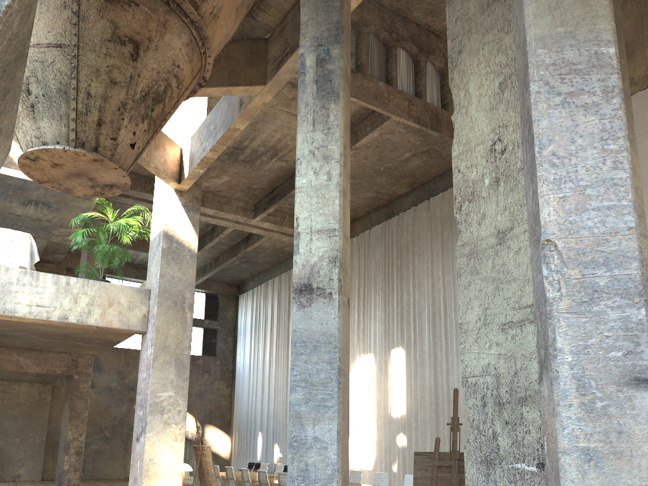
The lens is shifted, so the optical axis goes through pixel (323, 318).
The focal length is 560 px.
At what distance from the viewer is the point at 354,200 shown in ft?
59.7

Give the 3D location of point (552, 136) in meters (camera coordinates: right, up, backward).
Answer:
(0.85, 0.68, -2.08)

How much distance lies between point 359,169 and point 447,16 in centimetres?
1247

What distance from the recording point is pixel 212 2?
15.0 ft

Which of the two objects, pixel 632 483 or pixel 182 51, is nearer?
pixel 632 483

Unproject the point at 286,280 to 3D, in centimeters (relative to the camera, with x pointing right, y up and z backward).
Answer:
(-158, 161, -2339)

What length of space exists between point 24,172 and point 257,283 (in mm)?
21901

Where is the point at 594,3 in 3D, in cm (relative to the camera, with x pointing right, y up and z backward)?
(105, 122, -216)

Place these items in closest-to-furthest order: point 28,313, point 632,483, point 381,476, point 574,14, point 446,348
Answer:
point 632,483, point 574,14, point 28,313, point 381,476, point 446,348

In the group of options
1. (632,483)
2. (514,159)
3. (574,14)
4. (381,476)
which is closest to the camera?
(632,483)

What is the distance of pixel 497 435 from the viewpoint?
3.01 meters

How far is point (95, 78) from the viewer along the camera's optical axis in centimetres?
405

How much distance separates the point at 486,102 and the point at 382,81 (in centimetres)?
1041

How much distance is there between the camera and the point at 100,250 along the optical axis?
9493 millimetres

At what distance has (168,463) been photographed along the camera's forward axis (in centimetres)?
840

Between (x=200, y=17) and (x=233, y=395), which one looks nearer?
(x=200, y=17)

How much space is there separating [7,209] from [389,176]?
1006 centimetres

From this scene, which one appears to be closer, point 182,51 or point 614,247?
point 614,247

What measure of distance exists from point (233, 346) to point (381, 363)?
12061 millimetres

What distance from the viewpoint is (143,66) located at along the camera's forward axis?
4.24 metres

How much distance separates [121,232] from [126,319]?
208 cm

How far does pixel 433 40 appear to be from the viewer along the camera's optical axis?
13.7 m

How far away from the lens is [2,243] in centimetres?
865
